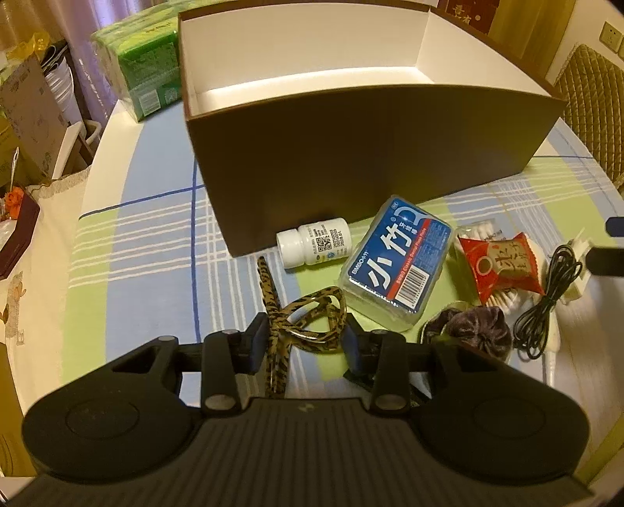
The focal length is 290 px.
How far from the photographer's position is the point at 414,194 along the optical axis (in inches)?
8.67

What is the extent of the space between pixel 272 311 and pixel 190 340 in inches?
2.26

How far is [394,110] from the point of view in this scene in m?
0.135

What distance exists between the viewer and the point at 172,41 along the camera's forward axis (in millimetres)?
231

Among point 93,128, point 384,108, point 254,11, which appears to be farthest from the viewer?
point 93,128

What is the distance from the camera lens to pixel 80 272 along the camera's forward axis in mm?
190

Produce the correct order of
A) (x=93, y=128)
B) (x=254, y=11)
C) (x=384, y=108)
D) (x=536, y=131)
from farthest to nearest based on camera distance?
(x=93, y=128) > (x=254, y=11) > (x=536, y=131) > (x=384, y=108)

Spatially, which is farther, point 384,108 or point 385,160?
point 385,160

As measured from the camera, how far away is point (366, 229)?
0.727 feet

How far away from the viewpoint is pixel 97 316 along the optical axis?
6.83 inches

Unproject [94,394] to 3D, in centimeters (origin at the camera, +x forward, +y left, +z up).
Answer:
(5.1, 5.3, -3.6)

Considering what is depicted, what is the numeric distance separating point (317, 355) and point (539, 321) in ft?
0.554

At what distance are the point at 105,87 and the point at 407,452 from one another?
167.4 cm

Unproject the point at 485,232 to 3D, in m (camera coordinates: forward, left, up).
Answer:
(0.188, -0.134, 0.012)

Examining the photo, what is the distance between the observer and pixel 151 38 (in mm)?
219

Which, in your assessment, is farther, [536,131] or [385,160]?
[536,131]

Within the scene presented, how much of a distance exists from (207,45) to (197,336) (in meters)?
0.301

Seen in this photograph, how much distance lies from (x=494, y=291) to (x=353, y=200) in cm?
12.5

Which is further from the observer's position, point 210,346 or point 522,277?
point 522,277

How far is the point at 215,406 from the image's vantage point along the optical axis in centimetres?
5.8

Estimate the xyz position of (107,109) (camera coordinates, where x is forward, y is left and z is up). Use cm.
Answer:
(113.9, 104.9, 73.5)

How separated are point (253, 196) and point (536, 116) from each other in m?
0.255

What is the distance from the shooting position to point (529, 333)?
161 millimetres
